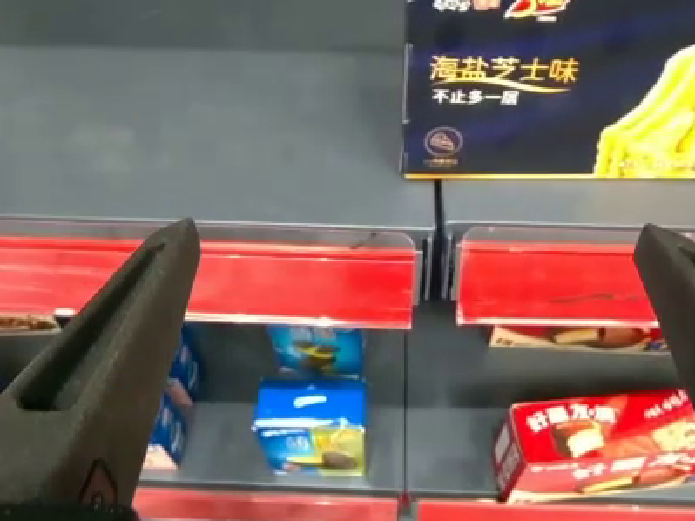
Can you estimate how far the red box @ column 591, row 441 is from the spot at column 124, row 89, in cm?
43.8
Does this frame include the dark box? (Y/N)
Y
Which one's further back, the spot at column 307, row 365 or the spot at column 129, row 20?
spot at column 307, row 365
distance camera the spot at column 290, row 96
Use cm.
31.1
